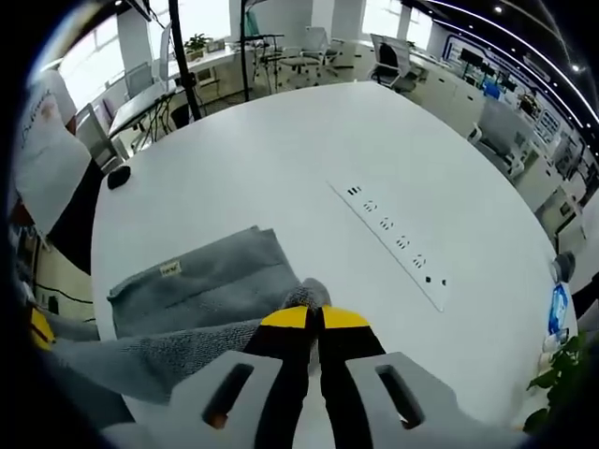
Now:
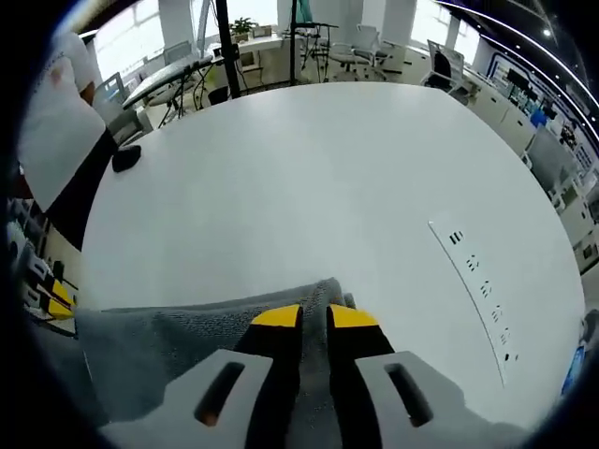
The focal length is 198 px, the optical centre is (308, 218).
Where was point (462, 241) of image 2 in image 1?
[362, 193]
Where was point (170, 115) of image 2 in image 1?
[138, 137]
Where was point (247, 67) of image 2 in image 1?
[204, 81]
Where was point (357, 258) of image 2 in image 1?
[279, 210]
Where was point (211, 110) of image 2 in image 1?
[182, 131]
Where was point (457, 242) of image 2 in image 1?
[356, 194]
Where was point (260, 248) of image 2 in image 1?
[222, 213]
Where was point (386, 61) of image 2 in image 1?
[336, 58]
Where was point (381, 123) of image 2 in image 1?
[304, 123]
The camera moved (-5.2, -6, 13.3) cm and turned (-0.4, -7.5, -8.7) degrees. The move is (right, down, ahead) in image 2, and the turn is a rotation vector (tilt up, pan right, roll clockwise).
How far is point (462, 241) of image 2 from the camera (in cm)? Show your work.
In image 1: (362, 193)
Lens distortion: too large to triangulate
Depth ≈ 19.8 cm
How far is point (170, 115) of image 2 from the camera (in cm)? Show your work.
In image 1: (138, 137)
Lens distortion: too large to triangulate
Depth ≈ 169.8 cm
